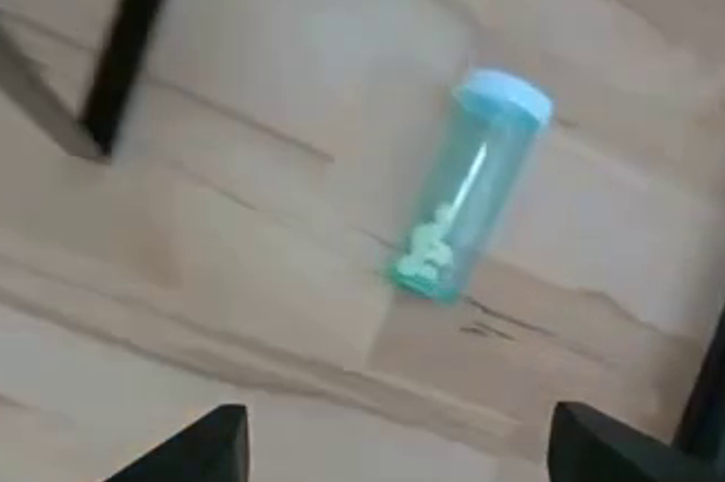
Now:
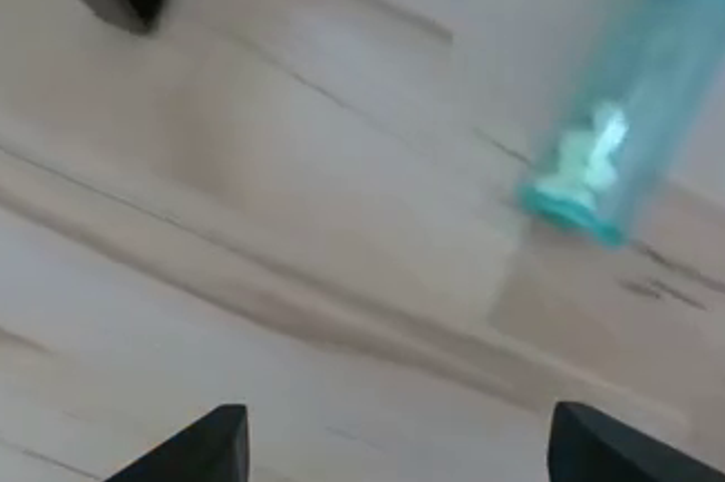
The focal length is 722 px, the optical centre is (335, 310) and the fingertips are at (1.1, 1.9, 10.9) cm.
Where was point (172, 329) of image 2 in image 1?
[129, 382]
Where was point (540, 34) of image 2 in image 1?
[395, 157]
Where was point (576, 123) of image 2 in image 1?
[423, 220]
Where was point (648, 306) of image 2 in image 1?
[478, 342]
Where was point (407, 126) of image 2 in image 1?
[303, 224]
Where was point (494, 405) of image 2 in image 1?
[374, 421]
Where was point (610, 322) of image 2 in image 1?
[452, 356]
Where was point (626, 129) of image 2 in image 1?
[455, 223]
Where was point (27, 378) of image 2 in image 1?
[16, 431]
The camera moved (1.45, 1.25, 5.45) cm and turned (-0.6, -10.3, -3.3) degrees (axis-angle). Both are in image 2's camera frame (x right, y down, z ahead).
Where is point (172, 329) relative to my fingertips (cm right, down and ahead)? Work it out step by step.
In image 1: (129, 382)
Lens distortion: small
With the camera's turn undone = (129, 382) rotated by (0.6, 10.3, 3.3) degrees = (261, 364)
Parallax in x = 261 - 172 = 89 px
Pixels from centre = 261 - 335 = -74 px
Depth = (focal length * move right - pixels from centre * move ahead) / parallax = (722 * 1.45 - (-74) * 5.45) / 89 = (1046.9 - (-403.3)) / 89 = 1450.2 / 89 = 16.3 cm
Right of the camera = (x - centre x) * depth / focal length = (172 - 335) * 16.3 / 722 = -3.7 cm
Down from the camera = (y - centre y) * depth / focal length = (329 - 310) * 16.3 / 722 = 0.4 cm
Offset = (right, down, depth) - fingertips = (-3.7, 0.4, 16.3) - (1.1, 1.9, 10.9) = (-4.8, -1.5, 5.4) cm
Between the fingers? no
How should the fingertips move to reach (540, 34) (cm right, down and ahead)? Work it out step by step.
In image 1: (395, 157)
Lens distortion: small
With the camera's turn undone = (395, 157) rotated by (0.6, 10.3, 3.3) degrees = (539, 152)
Parallax in y = 152 - 34 = 118 px
Pixels from centre = 152 - 310 = -158 px
Depth = (focal length * move down - pixels from centre * move ahead) / parallax = (722 * 1.25 - (-158) * 5.45) / 118 = (902.5 - (-861.1)) / 118 = 1763.6 / 118 = 14.9 cm
Right of the camera = (x - centre x) * depth / focal length = (540 - 335) * 14.9 / 722 = 4.2 cm
Down from the camera = (y - centre y) * depth / focal length = (34 - 310) * 14.9 / 722 = -5.7 cm
Offset = (right, down, depth) - fingertips = (4.2, -5.7, 14.9) - (1.1, 1.9, 10.9) = (3.1, -7.6, 4.0) cm
Between the fingers? no
